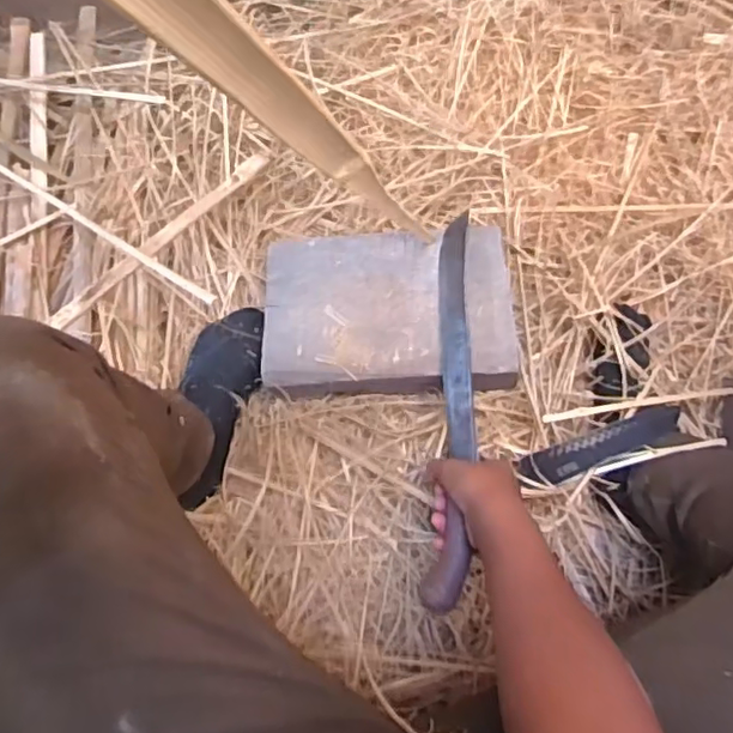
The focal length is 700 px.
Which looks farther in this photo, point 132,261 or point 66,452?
point 132,261

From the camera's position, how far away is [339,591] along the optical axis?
0.750m

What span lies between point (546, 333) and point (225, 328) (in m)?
0.385

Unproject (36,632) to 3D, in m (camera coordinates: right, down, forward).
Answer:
(-0.170, 0.135, 0.383)

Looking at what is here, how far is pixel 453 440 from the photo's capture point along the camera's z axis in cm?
71.6

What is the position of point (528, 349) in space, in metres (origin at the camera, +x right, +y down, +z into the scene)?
(0.190, -0.023, 0.811)

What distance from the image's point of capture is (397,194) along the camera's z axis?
34.14 inches

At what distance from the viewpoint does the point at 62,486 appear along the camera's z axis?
392 millimetres

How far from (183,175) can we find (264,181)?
10.5 cm

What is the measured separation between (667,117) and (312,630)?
75.2cm

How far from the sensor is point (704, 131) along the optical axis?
2.922ft

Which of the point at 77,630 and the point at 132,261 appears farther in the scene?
the point at 132,261

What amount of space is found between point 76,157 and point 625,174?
2.396 ft

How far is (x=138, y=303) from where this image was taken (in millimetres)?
890

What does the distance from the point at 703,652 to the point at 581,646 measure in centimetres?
7.5

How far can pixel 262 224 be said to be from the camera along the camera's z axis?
90.5 cm

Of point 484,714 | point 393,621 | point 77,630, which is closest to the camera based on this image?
point 77,630

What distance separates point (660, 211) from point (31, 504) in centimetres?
77.0

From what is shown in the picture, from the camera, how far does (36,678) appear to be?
0.387 metres

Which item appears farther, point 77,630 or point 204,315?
point 204,315

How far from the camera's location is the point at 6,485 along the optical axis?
376mm

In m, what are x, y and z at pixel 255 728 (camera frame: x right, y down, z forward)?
(-0.065, 0.212, 0.438)

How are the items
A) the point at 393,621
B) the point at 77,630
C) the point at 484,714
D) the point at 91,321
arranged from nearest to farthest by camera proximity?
the point at 77,630
the point at 484,714
the point at 393,621
the point at 91,321
